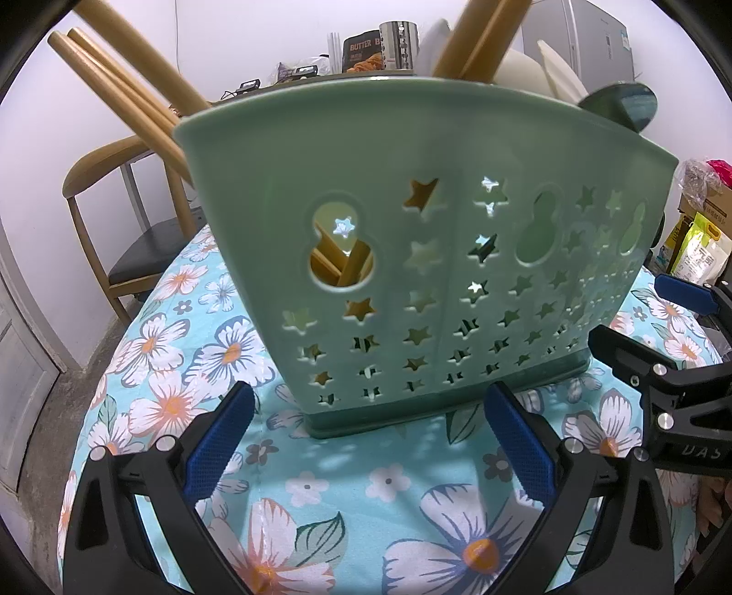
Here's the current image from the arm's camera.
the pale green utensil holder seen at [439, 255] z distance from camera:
7.1 centimetres.
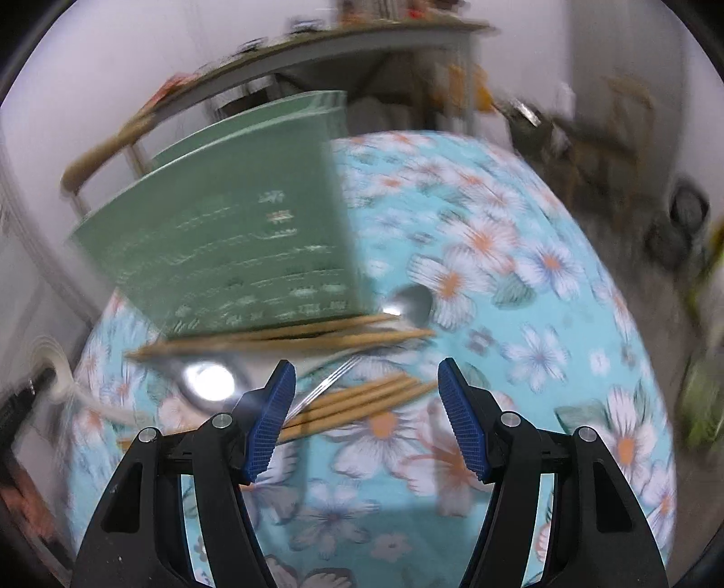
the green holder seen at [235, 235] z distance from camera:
11.0 centimetres.
